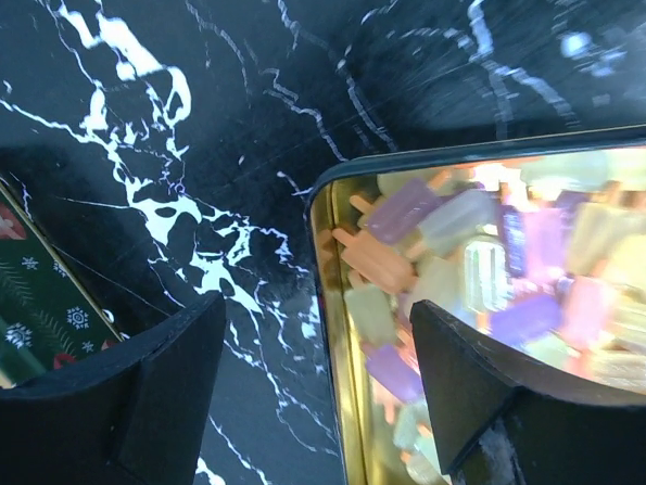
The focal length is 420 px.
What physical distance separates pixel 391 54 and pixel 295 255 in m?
0.087

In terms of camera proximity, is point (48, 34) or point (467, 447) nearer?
point (467, 447)

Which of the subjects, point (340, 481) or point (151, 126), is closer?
point (151, 126)

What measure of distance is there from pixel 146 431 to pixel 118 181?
0.446 ft

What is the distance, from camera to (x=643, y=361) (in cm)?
15.5

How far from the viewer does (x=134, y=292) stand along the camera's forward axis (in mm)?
203

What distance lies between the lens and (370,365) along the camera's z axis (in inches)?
6.97

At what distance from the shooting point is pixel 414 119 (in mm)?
159

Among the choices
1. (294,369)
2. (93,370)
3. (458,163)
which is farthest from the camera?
(294,369)

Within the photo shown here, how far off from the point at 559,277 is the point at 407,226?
0.189 ft

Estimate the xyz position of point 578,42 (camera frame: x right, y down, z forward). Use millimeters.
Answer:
(86, -67, 142)

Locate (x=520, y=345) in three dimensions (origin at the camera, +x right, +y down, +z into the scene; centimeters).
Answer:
(7.6, 4.0, 16.0)

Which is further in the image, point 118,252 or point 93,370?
point 118,252

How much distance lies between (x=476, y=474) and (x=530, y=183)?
0.101m

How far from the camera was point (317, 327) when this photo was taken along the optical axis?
189 mm

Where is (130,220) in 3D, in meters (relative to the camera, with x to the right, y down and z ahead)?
(-0.087, -0.010, 0.192)

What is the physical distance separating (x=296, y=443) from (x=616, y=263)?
162mm

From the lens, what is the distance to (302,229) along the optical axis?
0.584 feet

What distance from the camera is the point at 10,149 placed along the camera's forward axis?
0.194 m

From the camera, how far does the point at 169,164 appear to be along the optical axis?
0.595 ft

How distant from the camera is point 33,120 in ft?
0.617

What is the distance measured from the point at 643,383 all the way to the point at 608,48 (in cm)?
12.3

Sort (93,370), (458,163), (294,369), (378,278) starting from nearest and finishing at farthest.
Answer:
(93,370), (458,163), (378,278), (294,369)
